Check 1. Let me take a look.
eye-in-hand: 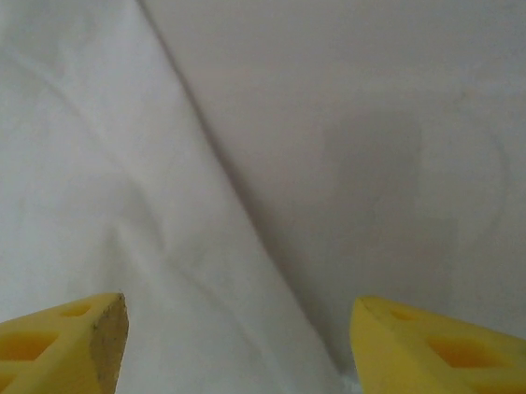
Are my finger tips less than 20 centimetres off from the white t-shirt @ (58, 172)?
Yes.
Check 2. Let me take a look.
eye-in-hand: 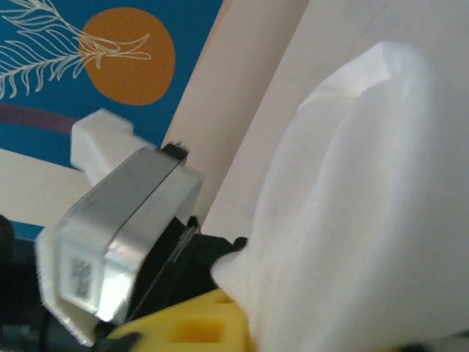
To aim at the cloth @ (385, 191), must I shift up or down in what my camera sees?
up
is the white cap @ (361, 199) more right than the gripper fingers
Yes.
